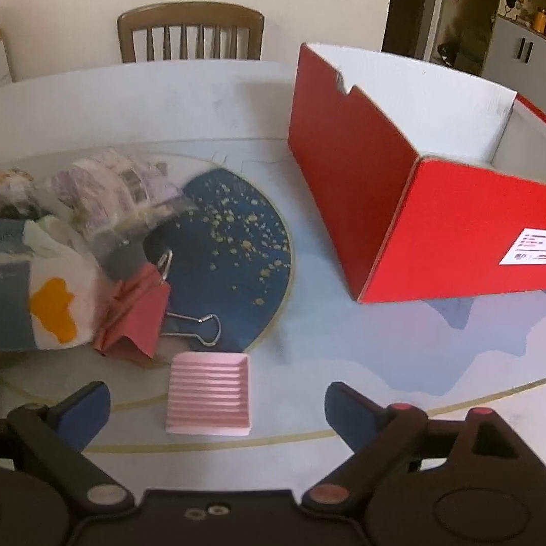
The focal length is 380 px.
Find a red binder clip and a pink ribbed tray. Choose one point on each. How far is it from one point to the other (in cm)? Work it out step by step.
Red binder clip: pixel (139, 312), depth: about 19.4 cm
Pink ribbed tray: pixel (210, 393), depth: about 18.7 cm
Offset across the image: about 5.5 cm
Depth offset = 19.4 - 18.7 = 0.7 cm
Distance = sqrt(offset across the image^2 + depth offset^2) = sqrt(5.5^2 + 0.7^2) = 5.5 cm
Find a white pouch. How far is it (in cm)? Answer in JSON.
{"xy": [0, 302], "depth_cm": 16.5}
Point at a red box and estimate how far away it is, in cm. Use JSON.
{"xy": [455, 221], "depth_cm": 16.7}
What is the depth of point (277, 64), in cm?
51.6
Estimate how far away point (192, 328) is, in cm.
21.3
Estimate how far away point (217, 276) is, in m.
0.24
